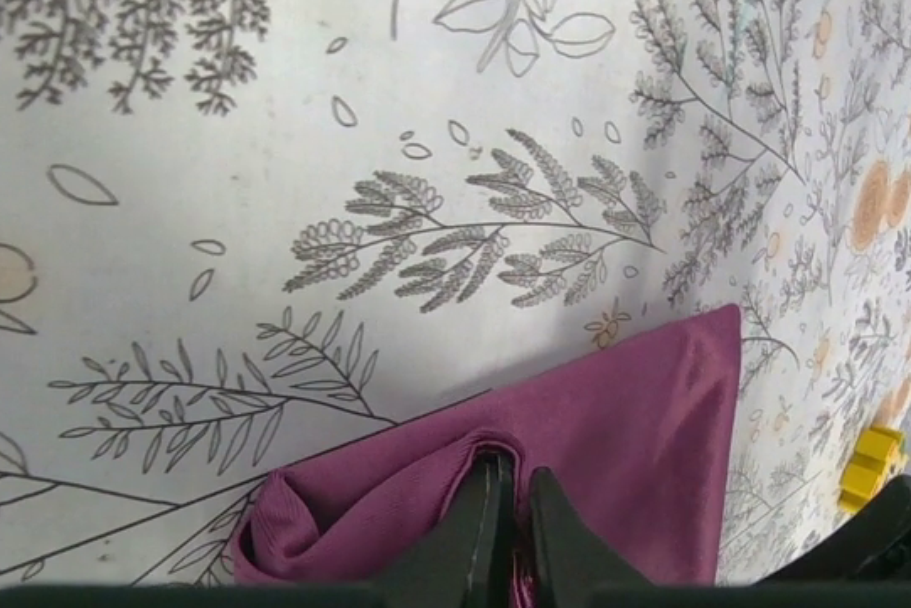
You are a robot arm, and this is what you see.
- left/right shift for the cloth seen at column 620, row 420 (centimeters; count right as positive): +2.7
- end effector to the cloth seen at column 620, row 420 axial (centimeters): 3.4
